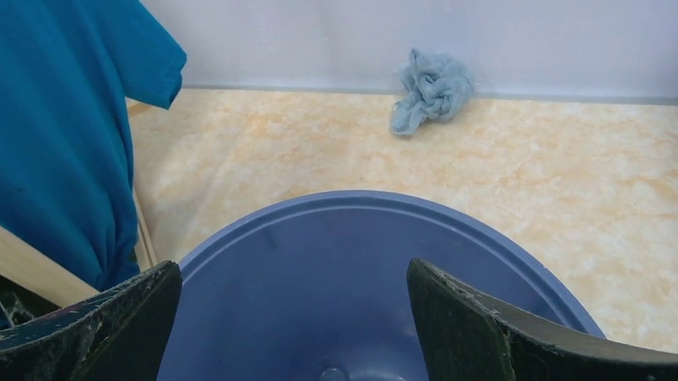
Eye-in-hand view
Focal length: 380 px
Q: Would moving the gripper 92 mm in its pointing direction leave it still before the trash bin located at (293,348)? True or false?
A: False.
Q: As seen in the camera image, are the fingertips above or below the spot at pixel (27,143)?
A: Below.
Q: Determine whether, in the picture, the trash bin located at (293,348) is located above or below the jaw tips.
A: Below.
